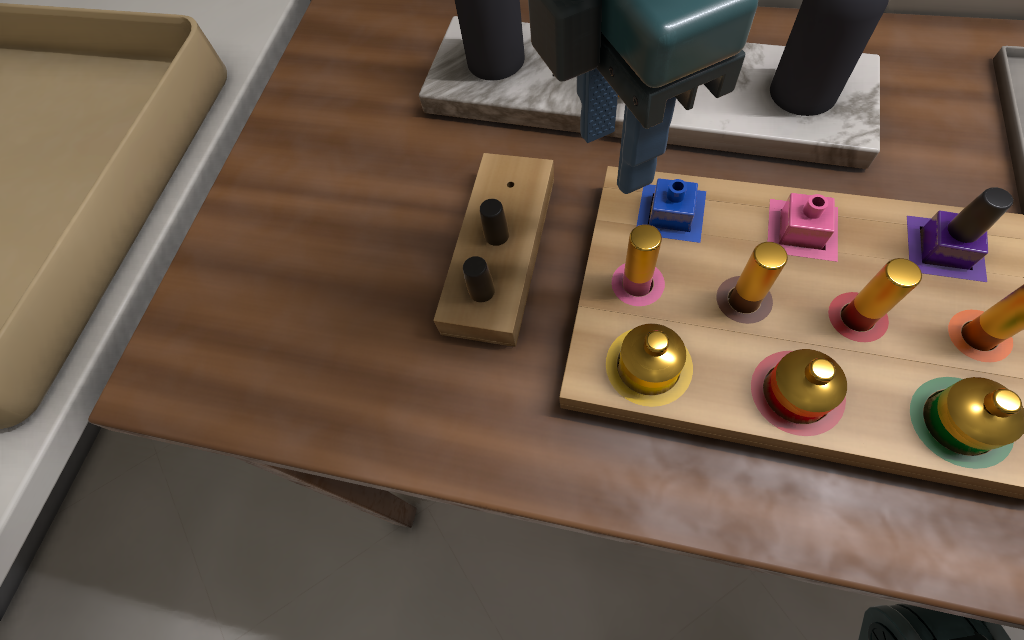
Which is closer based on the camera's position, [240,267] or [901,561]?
[901,561]

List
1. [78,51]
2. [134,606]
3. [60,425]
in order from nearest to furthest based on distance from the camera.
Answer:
[60,425] → [78,51] → [134,606]

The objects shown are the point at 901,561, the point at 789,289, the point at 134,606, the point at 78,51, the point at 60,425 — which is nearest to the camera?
the point at 901,561

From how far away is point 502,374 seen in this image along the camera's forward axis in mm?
427

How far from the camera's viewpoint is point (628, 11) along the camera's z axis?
0.22 meters

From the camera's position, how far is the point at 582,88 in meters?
0.33

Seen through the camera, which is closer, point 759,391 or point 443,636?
point 759,391

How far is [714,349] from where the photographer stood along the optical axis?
39.1 centimetres

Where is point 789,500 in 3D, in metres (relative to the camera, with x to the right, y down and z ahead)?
(0.178, 0.116, 0.371)

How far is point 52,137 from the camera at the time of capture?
0.58 metres

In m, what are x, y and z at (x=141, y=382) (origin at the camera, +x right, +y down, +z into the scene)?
(-0.291, 0.049, 0.454)

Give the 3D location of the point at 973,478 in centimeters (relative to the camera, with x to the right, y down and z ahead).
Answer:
(27.4, 9.4, 34.2)

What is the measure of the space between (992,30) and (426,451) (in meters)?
0.62

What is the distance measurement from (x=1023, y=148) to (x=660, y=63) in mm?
414

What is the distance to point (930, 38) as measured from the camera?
53.0cm

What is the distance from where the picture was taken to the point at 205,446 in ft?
1.40

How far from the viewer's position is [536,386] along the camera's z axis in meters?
0.42

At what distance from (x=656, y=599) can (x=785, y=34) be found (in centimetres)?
92.1

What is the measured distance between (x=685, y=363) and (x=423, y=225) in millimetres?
245

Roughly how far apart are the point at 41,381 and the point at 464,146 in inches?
15.38

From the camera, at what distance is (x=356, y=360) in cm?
44.4

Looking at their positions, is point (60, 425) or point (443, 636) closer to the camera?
point (60, 425)

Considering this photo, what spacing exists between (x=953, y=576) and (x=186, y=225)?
650 millimetres
